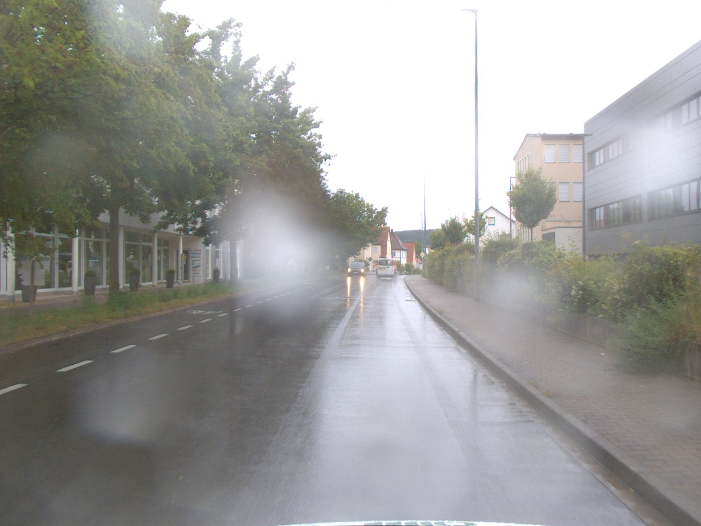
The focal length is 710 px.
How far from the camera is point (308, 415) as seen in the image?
7103 mm

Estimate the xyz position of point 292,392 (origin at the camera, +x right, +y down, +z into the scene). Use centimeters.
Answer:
(-68, 144, 827)

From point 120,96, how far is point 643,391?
8.09 metres

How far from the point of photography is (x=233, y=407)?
24.5ft

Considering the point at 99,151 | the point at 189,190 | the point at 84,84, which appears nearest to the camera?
the point at 84,84

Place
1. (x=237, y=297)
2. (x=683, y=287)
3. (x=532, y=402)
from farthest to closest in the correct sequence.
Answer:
(x=237, y=297), (x=683, y=287), (x=532, y=402)

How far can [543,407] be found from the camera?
24.7 ft

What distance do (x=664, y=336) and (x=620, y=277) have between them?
2.34 meters

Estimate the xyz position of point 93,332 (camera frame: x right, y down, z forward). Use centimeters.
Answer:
(-523, 134, 1467)

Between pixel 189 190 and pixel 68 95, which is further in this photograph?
pixel 189 190

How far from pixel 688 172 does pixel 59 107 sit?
104 feet

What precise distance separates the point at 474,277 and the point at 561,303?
1367 cm

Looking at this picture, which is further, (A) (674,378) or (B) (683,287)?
(B) (683,287)

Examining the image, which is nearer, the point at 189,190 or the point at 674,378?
the point at 674,378

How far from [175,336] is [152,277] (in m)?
27.3

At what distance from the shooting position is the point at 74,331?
14174 mm

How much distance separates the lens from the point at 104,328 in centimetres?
1532

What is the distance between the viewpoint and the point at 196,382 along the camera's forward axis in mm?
8994

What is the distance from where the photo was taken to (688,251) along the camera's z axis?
8.93 meters

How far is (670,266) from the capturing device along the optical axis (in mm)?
9016

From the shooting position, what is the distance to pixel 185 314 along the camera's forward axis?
20.4m

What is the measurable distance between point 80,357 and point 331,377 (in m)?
4.37

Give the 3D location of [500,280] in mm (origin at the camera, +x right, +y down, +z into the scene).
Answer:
(4625, 523, 21648)
